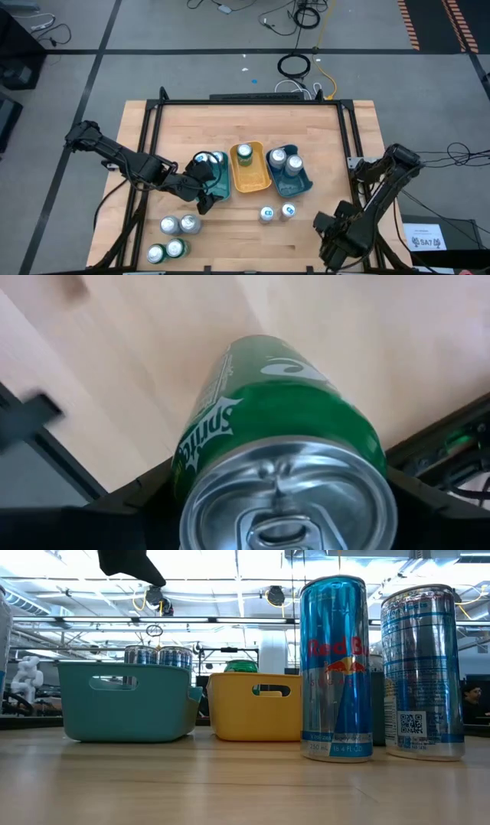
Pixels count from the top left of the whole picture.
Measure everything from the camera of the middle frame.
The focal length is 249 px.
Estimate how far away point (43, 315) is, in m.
0.166
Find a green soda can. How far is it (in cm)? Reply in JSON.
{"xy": [279, 458], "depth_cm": 5.6}
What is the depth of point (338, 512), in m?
0.062
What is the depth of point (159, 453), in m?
0.215
